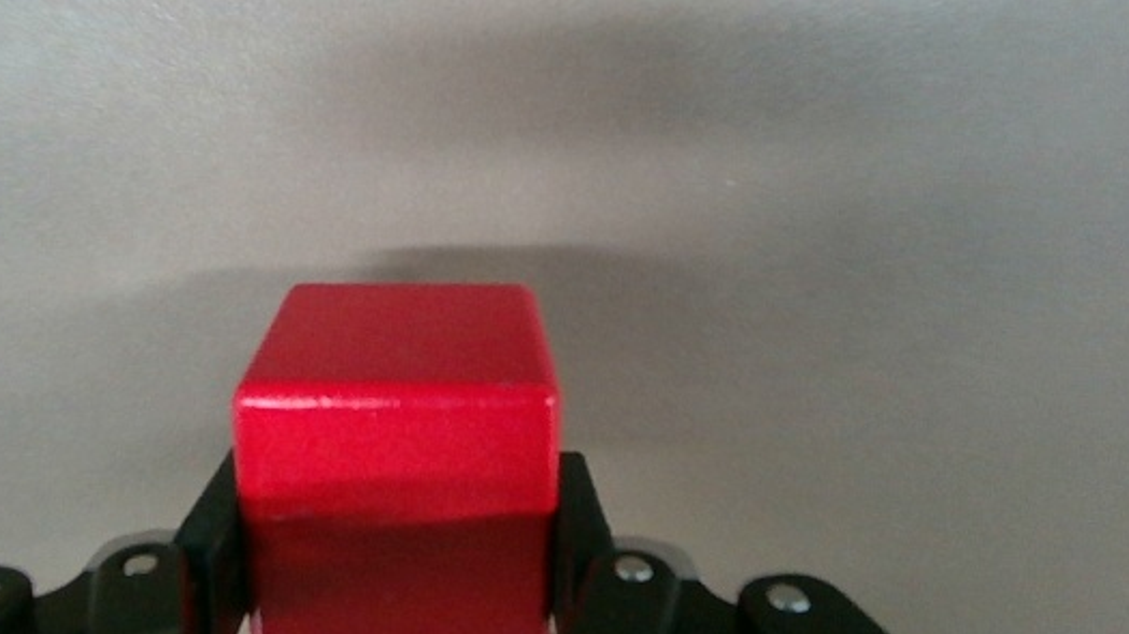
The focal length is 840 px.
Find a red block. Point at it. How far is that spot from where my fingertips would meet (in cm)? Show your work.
Where the fingertips would meet: at (405, 528), depth ≈ 16.4 cm
Red block: at (396, 420), depth ≈ 13.2 cm
Forward = object depth - fingertip depth = 13.2 - 16.4 = -3.2 cm
Right of the fingertips ≈ 0.1 cm
Down from the fingertips ≈ -3.0 cm
Total distance = √(forward² + right² + down²) = √((-3.2)² + 0.1² + (-3.0)²) = 4.4 cm
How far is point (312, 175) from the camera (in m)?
0.213
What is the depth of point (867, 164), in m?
0.214
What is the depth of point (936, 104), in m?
0.211
